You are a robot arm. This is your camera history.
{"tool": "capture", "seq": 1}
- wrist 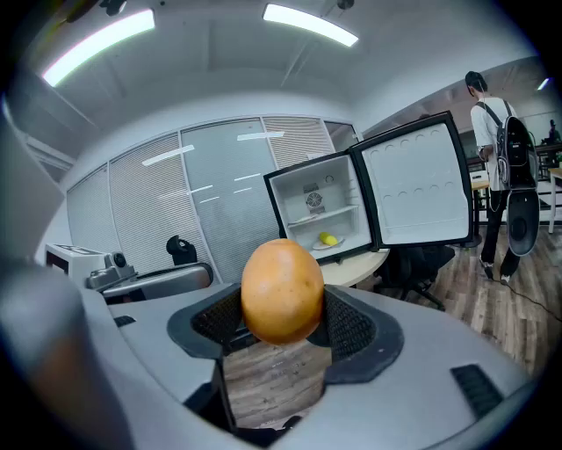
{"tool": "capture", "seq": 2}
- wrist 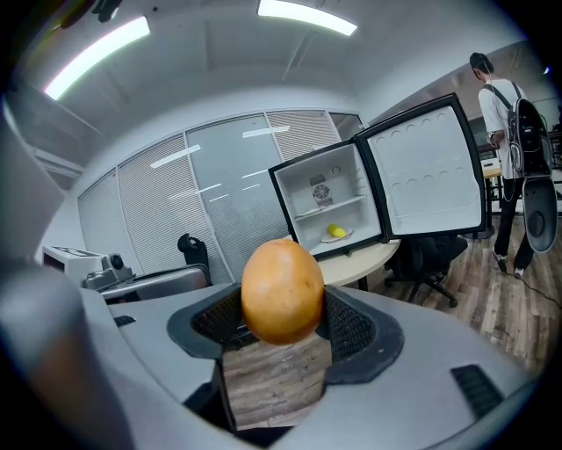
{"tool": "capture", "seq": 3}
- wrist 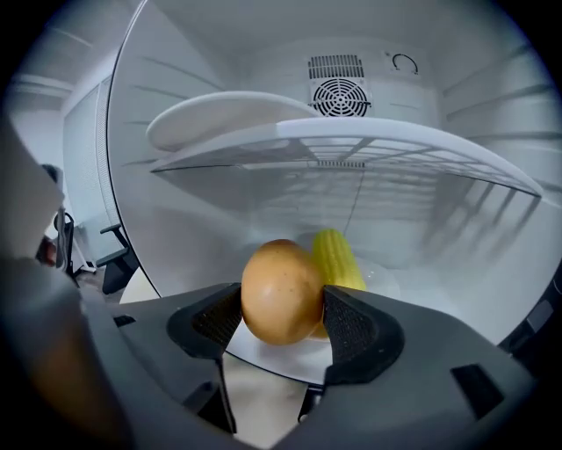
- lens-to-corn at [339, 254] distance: 0.14 meters
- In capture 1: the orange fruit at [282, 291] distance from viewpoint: 0.07 meters
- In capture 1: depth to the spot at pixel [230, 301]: 0.07 meters
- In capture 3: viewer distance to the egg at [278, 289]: 0.07 meters
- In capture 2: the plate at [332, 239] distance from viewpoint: 0.62 meters
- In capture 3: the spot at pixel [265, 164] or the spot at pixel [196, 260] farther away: the spot at pixel [265, 164]
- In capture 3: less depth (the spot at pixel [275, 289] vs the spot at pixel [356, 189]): the spot at pixel [275, 289]
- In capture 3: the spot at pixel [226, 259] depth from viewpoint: 0.20 meters
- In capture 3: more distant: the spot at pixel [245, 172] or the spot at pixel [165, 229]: the spot at pixel [245, 172]
